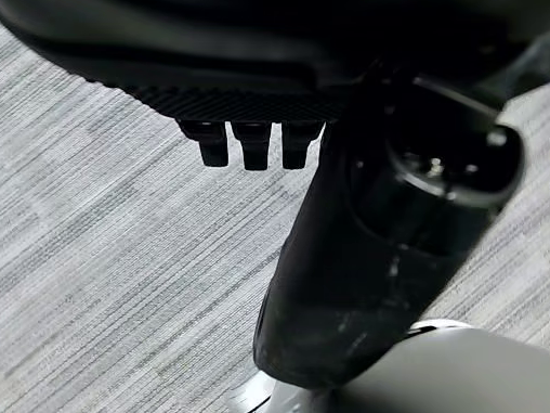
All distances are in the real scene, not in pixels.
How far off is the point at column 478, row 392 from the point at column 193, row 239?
roughly 553 mm

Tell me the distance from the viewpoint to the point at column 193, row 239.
roughly 620 mm

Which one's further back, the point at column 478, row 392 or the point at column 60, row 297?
the point at column 60, row 297

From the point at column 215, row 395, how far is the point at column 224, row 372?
roughly 42 mm

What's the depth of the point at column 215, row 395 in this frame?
roughly 577 mm

